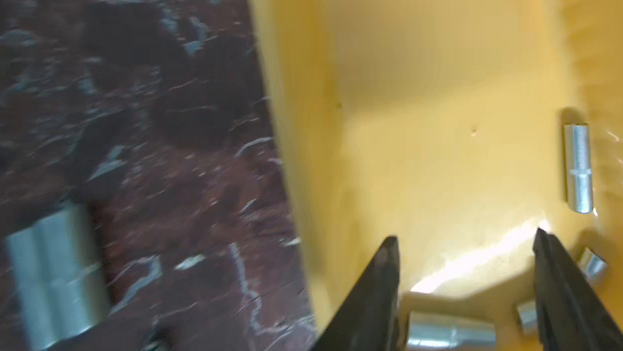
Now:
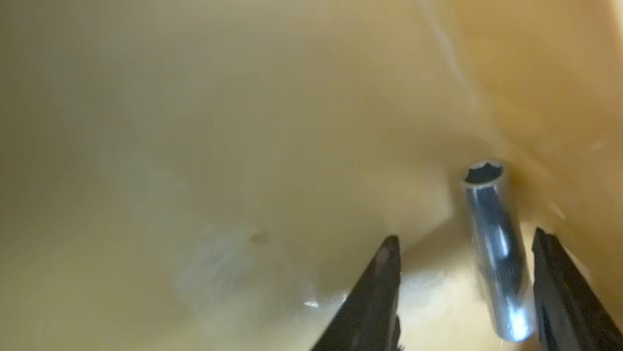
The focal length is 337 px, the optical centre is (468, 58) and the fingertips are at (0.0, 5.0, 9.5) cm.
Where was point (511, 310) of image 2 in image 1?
[582, 194]
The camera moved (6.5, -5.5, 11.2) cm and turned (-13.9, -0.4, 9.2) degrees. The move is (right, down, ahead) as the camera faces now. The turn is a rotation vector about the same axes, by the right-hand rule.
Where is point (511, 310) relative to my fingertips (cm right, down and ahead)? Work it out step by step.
Same point in image 1: (582, 194)
Lens distortion: small
Without the rotation = (582, 194) rotated by (13.9, 0.4, -9.2) degrees = (591, 88)
Shift in y = 88 - 310 = -222 px
Pixels from centre = 88 - 58 = 30 px
Depth = (focal length * move down - pixels from centre * move ahead) / shift = (337 * (-5.5) - 30 * 11.2) / (-222) = (-1853.5 - 336) / (-222) = -2189.5 / (-222) = 9.9 cm
Right of the camera ~ 1.2 cm
Down from the camera ~ 6.9 cm
From the fingertips = (right, down, depth) - fingertips = (1.2, 6.9, 9.9) - (0.0, 5.0, 9.5) = (1.2, 1.9, 0.4) cm
Between the fingers? no
